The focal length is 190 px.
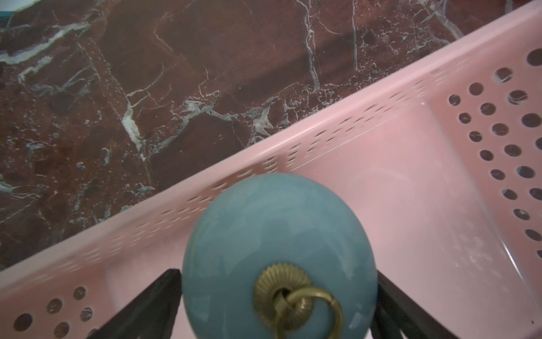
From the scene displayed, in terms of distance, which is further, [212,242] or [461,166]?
[461,166]

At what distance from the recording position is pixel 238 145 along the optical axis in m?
0.171

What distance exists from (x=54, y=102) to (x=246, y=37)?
7.56 inches

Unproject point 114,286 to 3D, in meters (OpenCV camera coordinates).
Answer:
(-0.129, 0.092, 0.157)

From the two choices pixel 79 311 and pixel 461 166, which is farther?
pixel 461 166

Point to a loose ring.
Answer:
(294, 299)

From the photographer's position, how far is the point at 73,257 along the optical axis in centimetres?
9.4

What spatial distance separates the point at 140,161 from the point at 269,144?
0.146 metres

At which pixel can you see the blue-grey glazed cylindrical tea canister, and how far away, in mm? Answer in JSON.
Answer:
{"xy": [278, 235], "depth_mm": 71}

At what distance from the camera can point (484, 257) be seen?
154 millimetres

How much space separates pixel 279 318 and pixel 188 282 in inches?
1.47

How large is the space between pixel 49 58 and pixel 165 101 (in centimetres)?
12.7

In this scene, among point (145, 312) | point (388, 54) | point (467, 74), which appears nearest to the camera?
point (145, 312)

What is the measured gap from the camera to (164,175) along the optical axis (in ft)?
0.557

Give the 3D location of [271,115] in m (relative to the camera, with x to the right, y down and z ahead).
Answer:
(0.001, -0.045, 0.173)

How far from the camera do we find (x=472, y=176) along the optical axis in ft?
0.514

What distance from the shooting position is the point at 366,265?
74 millimetres

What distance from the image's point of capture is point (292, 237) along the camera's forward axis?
7.1 cm

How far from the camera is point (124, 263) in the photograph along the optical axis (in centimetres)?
15.9
